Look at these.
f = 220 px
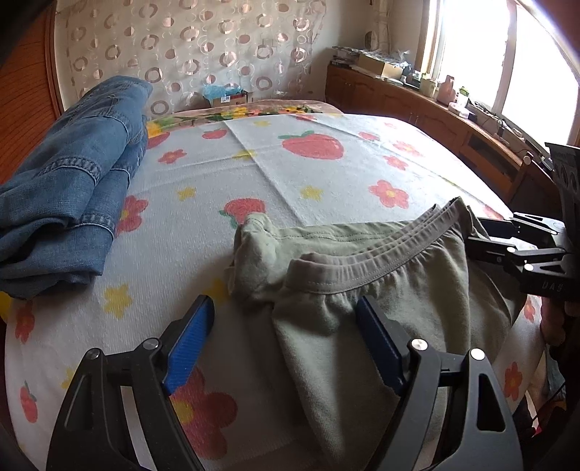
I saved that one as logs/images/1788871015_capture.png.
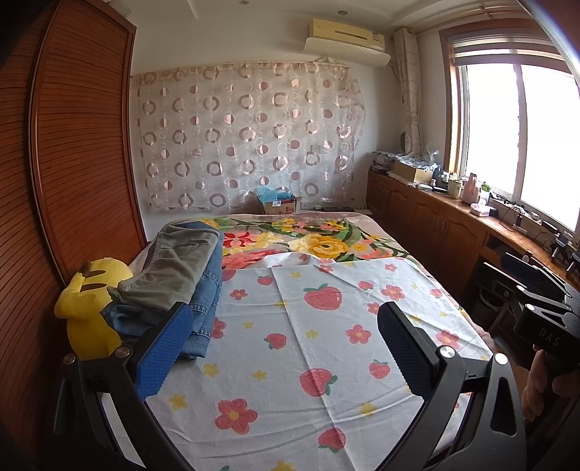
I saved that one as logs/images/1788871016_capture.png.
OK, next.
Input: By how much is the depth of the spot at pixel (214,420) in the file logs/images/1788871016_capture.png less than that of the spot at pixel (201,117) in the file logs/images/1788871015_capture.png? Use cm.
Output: 78.0
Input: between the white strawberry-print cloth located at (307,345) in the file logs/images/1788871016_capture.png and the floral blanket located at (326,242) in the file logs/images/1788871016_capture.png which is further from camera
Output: floral blanket
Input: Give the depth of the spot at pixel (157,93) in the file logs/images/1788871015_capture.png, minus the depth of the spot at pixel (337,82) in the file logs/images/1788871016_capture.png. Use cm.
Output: -44.7
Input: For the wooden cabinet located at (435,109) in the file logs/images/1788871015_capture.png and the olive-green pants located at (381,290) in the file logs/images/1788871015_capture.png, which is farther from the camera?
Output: wooden cabinet
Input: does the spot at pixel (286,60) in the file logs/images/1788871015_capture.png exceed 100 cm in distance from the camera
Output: yes
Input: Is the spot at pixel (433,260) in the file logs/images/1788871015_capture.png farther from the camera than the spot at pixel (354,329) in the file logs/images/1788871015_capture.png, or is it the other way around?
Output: spot at pixel (433,260) in the file logs/images/1788871015_capture.png
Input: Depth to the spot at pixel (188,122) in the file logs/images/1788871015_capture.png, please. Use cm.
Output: 93.5
